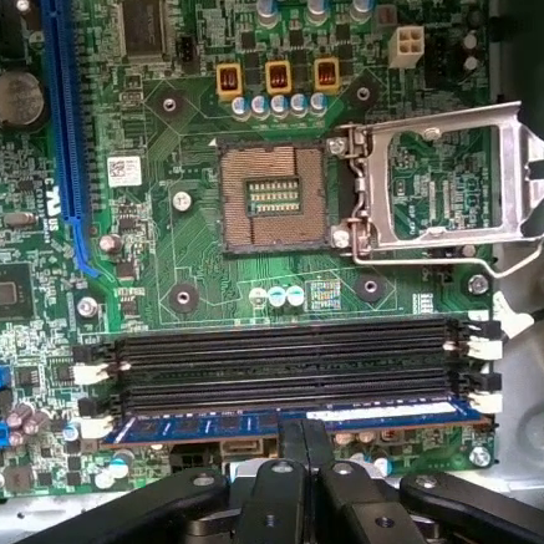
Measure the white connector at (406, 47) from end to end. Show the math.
Actual size ≈ 1.2 cm
Endpoints: (389, 47), (423, 47)
Apparent size = 423 - 389 = 34 px
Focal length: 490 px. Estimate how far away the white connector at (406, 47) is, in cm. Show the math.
Distance = focal length × actual size / apparent size = 490 × 1.2 / 34 = 17.3 cm
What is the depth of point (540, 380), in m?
0.211
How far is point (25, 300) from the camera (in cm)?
19.7
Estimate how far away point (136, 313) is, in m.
0.198
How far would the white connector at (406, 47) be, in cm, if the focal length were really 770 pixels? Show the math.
Distance = focal length × actual size / apparent size = 770 × 1.2 / 34 = 27.2 cm
